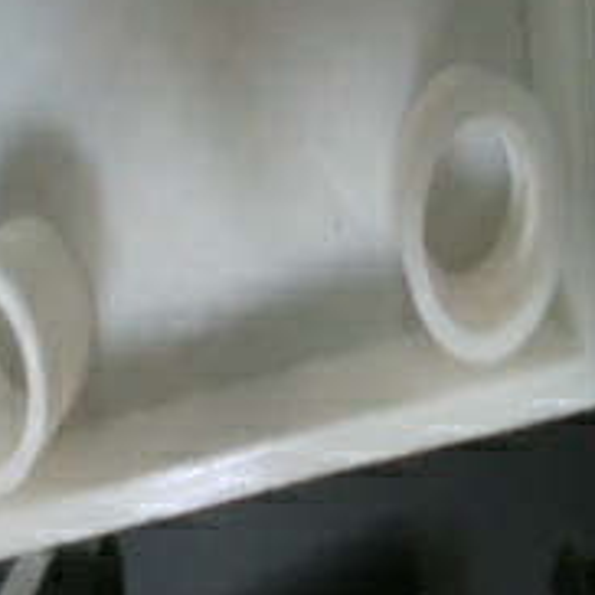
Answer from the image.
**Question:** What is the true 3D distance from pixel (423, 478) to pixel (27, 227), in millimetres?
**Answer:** 113 millimetres

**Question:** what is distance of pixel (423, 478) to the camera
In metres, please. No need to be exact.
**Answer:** 0.15 metres

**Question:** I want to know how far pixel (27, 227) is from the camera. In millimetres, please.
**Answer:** 133 millimetres

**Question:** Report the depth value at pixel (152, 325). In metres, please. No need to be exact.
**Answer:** 0.14 metres

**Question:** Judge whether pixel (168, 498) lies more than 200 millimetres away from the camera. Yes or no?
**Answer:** no

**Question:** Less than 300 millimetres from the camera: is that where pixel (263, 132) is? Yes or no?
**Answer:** yes

